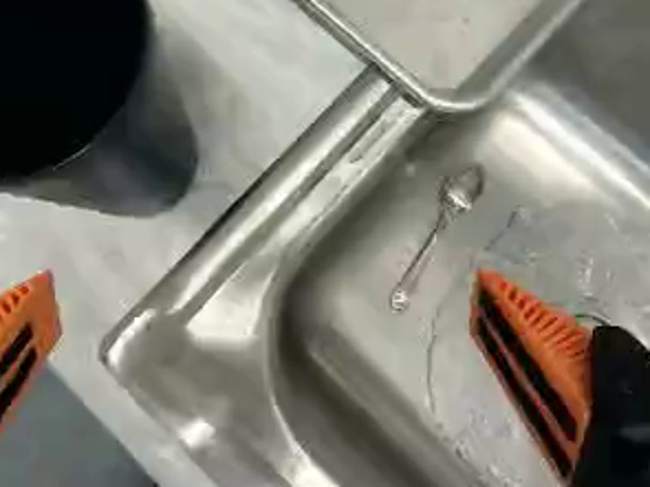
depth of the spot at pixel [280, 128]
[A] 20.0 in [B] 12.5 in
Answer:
[B] 12.5 in
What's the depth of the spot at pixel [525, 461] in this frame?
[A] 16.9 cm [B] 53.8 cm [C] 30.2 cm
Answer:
[B] 53.8 cm
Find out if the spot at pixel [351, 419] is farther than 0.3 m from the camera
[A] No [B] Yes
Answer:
[B] Yes
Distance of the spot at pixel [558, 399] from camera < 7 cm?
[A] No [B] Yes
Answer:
[A] No
